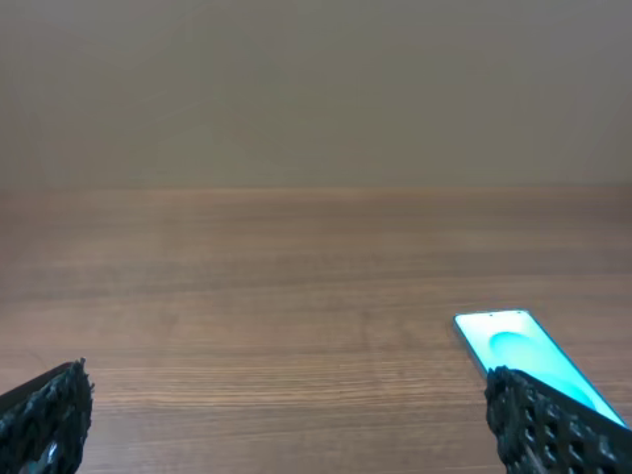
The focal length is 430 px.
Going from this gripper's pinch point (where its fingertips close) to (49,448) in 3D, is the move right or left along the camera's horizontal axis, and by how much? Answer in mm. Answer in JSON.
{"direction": "left", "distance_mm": 47}

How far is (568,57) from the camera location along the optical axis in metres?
0.570

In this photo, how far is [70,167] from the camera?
59.8 cm

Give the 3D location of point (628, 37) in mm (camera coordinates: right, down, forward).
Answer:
(404, -258, 564)

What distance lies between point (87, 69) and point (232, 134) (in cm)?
20.0

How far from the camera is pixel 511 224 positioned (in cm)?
54.7

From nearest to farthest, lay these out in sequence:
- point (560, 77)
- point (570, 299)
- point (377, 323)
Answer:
point (377, 323) → point (570, 299) → point (560, 77)

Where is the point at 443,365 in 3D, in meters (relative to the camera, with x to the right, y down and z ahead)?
(0.099, 0.100, 0.335)

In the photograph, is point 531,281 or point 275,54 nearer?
point 531,281

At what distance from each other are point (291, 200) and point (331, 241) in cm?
12.0

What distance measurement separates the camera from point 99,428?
0.276m

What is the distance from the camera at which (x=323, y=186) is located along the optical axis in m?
0.639

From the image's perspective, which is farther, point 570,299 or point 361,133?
point 361,133

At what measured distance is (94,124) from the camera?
57.0 cm

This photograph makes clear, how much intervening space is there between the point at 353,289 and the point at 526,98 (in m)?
0.388

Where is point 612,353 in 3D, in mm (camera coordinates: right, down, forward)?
(239, 94, 350)

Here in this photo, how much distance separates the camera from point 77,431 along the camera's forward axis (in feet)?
0.289

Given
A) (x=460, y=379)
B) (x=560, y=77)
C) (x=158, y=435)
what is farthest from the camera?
(x=560, y=77)

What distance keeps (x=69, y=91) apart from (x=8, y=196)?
18.4 centimetres

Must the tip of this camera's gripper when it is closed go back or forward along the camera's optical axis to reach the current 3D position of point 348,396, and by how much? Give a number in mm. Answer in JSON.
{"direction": "forward", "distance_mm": 211}

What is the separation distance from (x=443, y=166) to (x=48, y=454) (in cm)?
62.3

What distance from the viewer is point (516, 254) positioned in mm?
483

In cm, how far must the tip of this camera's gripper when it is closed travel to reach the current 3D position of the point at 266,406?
22.0

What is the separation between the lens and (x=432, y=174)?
2.105 ft

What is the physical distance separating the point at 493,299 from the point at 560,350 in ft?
0.257

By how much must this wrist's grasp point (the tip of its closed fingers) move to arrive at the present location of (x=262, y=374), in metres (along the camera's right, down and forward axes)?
(-0.036, 0.070, 0.226)

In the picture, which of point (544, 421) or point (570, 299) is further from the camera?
point (570, 299)
